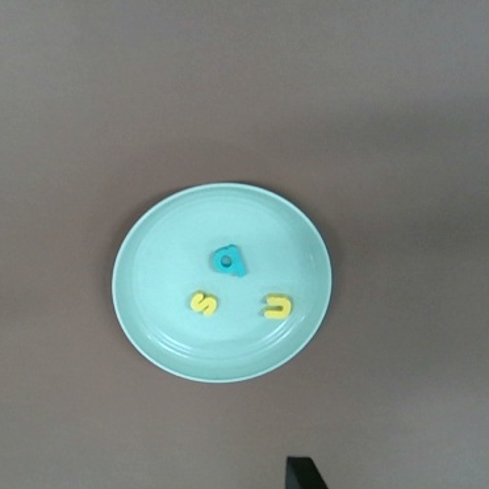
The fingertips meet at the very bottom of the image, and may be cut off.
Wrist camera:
In order to align with the blue plate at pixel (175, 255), should the arm translate left or right?
Answer: right
Looking through the wrist camera, do I go up or down to face the blue plate head-on?
Answer: up
Along the line the hand is pointing, how far ahead of the fingertips does the blue plate lie? No need to be exact.
Answer: 12 in
